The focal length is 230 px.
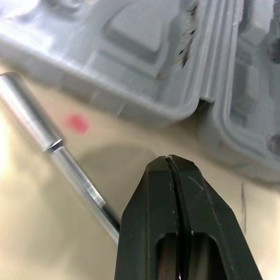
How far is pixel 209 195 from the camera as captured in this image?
2.68 inches

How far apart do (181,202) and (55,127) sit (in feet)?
0.176

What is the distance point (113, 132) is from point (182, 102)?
32 millimetres

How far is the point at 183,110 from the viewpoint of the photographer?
0.096 metres

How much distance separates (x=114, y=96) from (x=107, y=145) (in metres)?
0.019

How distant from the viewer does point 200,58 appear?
10.6 centimetres

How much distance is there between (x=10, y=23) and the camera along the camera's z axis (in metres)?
0.081

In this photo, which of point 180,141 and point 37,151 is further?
point 180,141

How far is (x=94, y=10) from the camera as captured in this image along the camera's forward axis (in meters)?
0.102

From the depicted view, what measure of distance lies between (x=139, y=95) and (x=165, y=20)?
0.052 metres

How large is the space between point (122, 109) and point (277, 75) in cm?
10.5

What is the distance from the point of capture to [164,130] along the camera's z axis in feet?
0.343

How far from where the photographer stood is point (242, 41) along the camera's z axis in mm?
138

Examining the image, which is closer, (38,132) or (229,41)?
(38,132)

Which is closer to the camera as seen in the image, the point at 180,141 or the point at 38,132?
the point at 38,132

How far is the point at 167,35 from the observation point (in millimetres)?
112

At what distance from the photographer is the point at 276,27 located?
15.7 centimetres

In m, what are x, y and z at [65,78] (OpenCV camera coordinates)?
(-0.028, -0.023, 0.087)

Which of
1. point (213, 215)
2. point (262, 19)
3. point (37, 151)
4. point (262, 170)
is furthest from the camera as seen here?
point (262, 19)

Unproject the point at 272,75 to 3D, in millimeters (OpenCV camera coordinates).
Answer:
(81, -40, 137)

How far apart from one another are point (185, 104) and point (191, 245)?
0.058 metres

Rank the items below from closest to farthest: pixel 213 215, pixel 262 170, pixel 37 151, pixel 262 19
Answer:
pixel 213 215, pixel 37 151, pixel 262 170, pixel 262 19

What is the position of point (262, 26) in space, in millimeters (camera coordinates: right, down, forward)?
(76, -71, 140)
